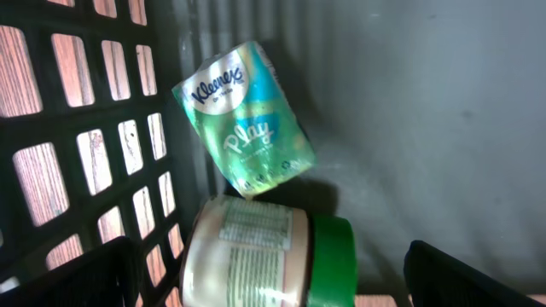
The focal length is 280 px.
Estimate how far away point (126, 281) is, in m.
0.089
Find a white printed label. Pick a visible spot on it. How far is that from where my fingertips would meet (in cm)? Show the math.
Where the fingertips would meet: pixel (271, 252), depth: about 9.5 cm
White printed label: pixel (215, 89), depth: about 14.4 cm
Ahead = object depth - fingertip depth = 14.4 - 9.5 = 4.9 cm
Right of the fingertips: about -3.0 cm
Down from the fingertips: about -6.7 cm
Total distance = sqrt(ahead^2 + right^2 + down^2) = sqrt(4.9^2 + (-3.0)^2 + (-6.7)^2) = 8.8 cm
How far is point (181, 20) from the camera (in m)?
0.157
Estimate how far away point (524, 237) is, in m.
0.181
